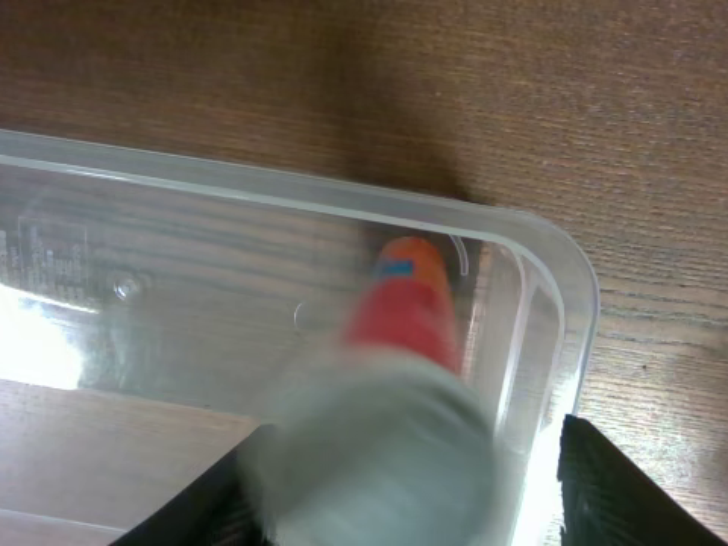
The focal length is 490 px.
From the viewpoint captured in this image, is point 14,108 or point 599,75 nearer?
point 599,75

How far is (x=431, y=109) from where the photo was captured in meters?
0.185

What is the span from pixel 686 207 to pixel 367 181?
12.4 centimetres

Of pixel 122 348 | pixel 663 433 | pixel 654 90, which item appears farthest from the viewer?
pixel 122 348

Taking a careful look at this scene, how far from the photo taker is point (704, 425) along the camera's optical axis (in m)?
0.201

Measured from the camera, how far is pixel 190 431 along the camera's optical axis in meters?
0.239

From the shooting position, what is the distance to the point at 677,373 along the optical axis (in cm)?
19.7

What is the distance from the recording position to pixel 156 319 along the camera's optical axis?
225 millimetres

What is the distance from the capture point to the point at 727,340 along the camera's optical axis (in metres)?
0.190

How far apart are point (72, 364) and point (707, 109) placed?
0.289m

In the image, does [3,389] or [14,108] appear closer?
[14,108]

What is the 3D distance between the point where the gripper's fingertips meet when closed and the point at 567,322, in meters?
0.042

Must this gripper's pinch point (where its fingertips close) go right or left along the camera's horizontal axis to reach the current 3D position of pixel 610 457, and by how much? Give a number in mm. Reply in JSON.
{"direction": "right", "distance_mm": 31}

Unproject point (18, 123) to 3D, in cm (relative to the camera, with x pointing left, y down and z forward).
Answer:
(14.0, -6.1, 21.1)

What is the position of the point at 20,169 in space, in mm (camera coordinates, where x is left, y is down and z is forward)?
(143, -44, 216)

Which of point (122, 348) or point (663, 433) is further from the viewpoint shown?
point (122, 348)

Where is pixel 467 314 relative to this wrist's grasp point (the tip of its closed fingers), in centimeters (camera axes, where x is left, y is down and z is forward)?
(-3.7, -1.7, 10.9)

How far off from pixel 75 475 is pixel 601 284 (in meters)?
0.266

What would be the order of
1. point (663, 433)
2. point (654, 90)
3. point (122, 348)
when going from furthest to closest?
1. point (122, 348)
2. point (663, 433)
3. point (654, 90)

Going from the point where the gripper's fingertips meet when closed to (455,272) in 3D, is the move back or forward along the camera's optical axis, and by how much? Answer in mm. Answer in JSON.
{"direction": "forward", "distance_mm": 105}

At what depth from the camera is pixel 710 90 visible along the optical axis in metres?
0.169

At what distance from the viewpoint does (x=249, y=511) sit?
77 millimetres

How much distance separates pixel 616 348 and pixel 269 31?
18.7 centimetres

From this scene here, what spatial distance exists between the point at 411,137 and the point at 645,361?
13.5 centimetres

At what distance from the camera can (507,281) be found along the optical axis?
198 millimetres

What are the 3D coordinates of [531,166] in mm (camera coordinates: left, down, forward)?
(-65, -41, 185)

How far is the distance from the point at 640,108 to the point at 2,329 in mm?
290
